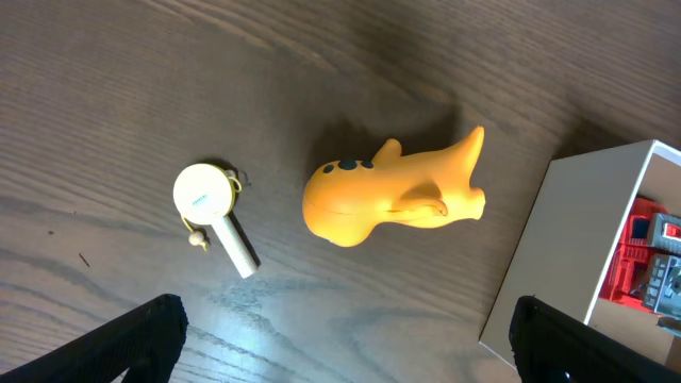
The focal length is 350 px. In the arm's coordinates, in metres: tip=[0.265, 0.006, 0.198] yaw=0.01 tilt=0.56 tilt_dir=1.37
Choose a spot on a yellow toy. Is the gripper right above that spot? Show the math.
Yellow toy: pixel (410, 190)
Going straight down, the gripper lands at: (311, 251)
Error right in the picture ≈ 0.067 m
Error up in the picture ≈ 0.047 m
Picture right, in the arm's axes = (cos(yaw), sin(yaw)) = (cos(0.01), sin(0.01)) = (1.000, 0.010)
Picture up, in the arm's axes = (-sin(yaw), cos(yaw)) = (-0.010, 1.000)
Move = error right · picture right + error up · picture up = 0.067 · (1.000, 0.010) + 0.047 · (-0.010, 1.000) = (0.067, 0.048) m
New position = tip + move = (0.265, 0.006) + (0.067, 0.048) = (0.332, 0.054) m
Distance to move = √(0.067² + 0.048²) = 0.082 m
Lined up (within 0.02 m)? 0.082 ≥ 0.02, so no
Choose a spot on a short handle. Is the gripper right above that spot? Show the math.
Short handle: pixel (223, 227)
Going straight down, the gripper lands at: (311, 251)
Error right in the picture ≈ -0.073 m
Error up in the picture ≈ 0.020 m
Picture right, in the arm's axes = (cos(yaw), sin(yaw)) = (cos(0.01), sin(0.01)) = (1.000, 0.010)
Picture up, in the arm's axes = (-sin(yaw), cos(yaw)) = (-0.010, 1.000)
Move = error right · picture right + error up · picture up = -0.073 · (1.000, 0.010) + 0.020 · (-0.010, 1.000) = (-0.073, 0.019) m
New position = tip + move = (0.265, 0.006) + (-0.073, 0.019) = (0.192, 0.025) m
Distance to move = √((-0.073)² + 0.019²) = 0.075 m
Lined up (within 0.02 m)? 0.075 ≥ 0.02, so no
